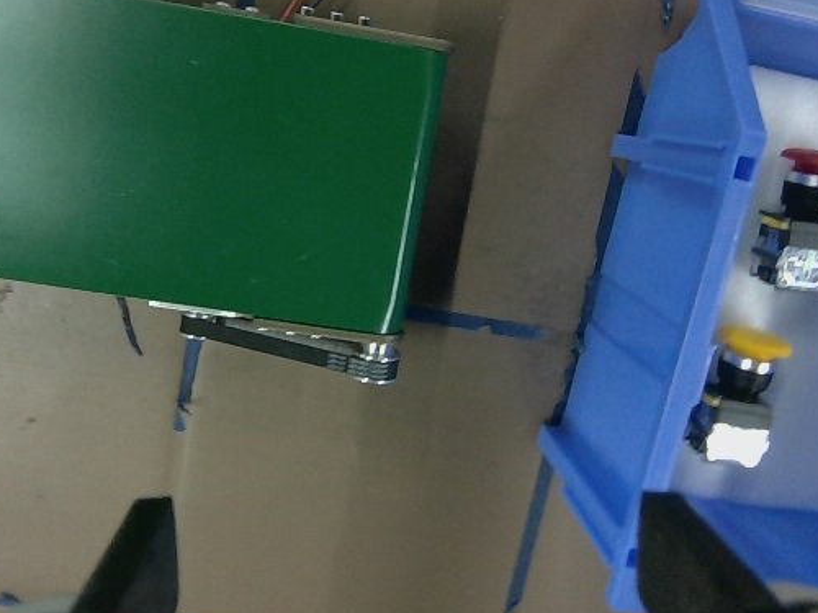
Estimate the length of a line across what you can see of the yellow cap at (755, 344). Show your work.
Real size: about 4.2 cm
Edge pixels: (722, 336), (792, 354)
Size in pixels = sqrt((792 - 722)^2 + (354 - 336)^2) = 72 px
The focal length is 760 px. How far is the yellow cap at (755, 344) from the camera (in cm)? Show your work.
Depth = focal length * real size / size in pixels = 760 * 4.2 / 72 = 44.3 cm
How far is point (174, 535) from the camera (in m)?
0.15
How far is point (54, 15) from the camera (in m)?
0.37
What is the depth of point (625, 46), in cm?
44.9
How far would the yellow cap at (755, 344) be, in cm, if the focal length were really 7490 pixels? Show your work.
Depth = focal length * real size / size in pixels = 7490 * 4.2 / 72 = 436.9 cm
